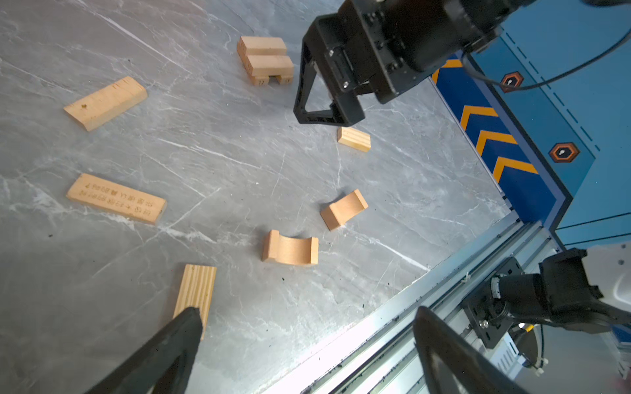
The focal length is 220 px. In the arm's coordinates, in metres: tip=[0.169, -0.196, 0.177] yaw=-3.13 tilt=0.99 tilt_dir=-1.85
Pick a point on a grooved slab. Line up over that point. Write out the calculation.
Grooved slab: at (196, 290)
Spot straight below the gripper: (241, 315)
Gap right in the image ≈ -0.047 m
Gap up in the image ≈ 0.022 m
Image right, in the arm's axes = (cos(yaw), sin(yaw)) = (cos(-3.13), sin(-3.13)) = (-1.000, -0.012)
Image up, in the arm's axes = (-sin(yaw), cos(yaw)) = (0.012, -1.000)
Move = gap right · image right + gap up · image up = -0.047 · (-1.000, -0.012) + 0.022 · (0.012, -1.000) = (0.047, -0.021) m
Target = tip + move = (0.169, -0.196) + (0.047, -0.021) = (0.216, -0.217) m
Distance to move = √(0.047² + (-0.021)²) = 0.051 m
Lined up already (within 0.02 m)? 0.051 ≥ 0.02, so no
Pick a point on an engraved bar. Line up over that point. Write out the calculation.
Engraved bar: at (116, 198)
Spot straight below the gripper: (241, 315)
Gap right in the image ≈ -0.133 m
Gap up in the image ≈ 0.097 m
Image right, in the arm's axes = (cos(yaw), sin(yaw)) = (cos(-3.13), sin(-3.13)) = (-1.000, -0.012)
Image up, in the arm's axes = (-sin(yaw), cos(yaw)) = (0.012, -1.000)
Move = gap right · image right + gap up · image up = -0.133 · (-1.000, -0.012) + 0.097 · (0.012, -1.000) = (0.134, -0.095) m
Target = tip + move = (0.169, -0.196) + (0.134, -0.095) = (0.303, -0.291) m
Distance to move = √(0.134² + (-0.095)²) = 0.164 m
Lined up already (within 0.02 m)? 0.164 ≥ 0.02, so no
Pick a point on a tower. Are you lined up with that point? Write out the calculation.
Tower: at (268, 61)
Spot straight below the gripper: (241, 315)
Gap right in the image ≈ -0.005 m, ignoring height (the point only appears right of the landing spot because of the viewpoint)
Gap up in the image ≈ 0.334 m
Image right, in the arm's axes = (cos(yaw), sin(yaw)) = (cos(-3.13), sin(-3.13)) = (-1.000, -0.012)
Image up, in the arm's axes = (-sin(yaw), cos(yaw)) = (0.012, -1.000)
Move = gap right · image right + gap up · image up = -0.005 · (-1.000, -0.012) + 0.334 · (0.012, -1.000) = (0.009, -0.334) m
Target = tip + move = (0.169, -0.196) + (0.009, -0.334) = (0.178, -0.530) m
Distance to move = √(0.009² + (-0.334)²) = 0.334 m
Lined up (within 0.02 m)? 0.334 ≥ 0.02, so no
